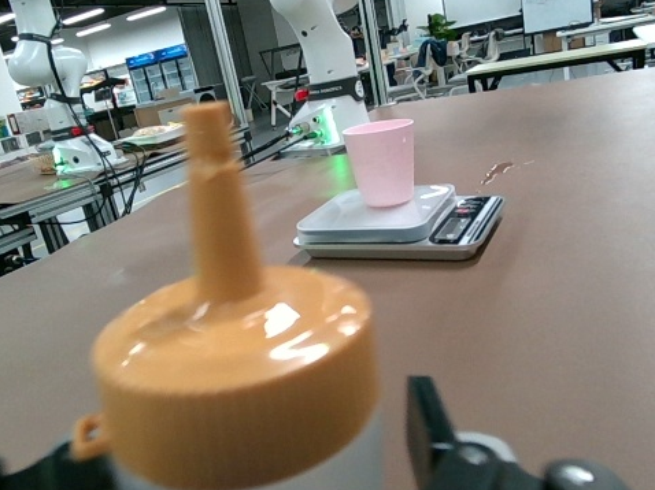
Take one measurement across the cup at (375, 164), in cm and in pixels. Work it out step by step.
Physical size ≈ 6.3 cm
Edge pixels: (352, 167), (412, 160)
Apparent size = sqrt((412 - 352)^2 + (167 - 160)^2) = 60 px
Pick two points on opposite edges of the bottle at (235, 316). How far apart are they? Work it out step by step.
Physical size ≈ 5.4 cm
Edge pixels: (119, 316), (370, 316)
Apparent size = 370 - 119 = 251 px
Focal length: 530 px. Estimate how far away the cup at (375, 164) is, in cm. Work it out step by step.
Depth = focal length * physical size / apparent size = 530 * 6.3 / 60 = 55.6 cm
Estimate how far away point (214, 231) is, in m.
0.106
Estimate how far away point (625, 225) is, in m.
0.497
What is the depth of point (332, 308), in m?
0.109
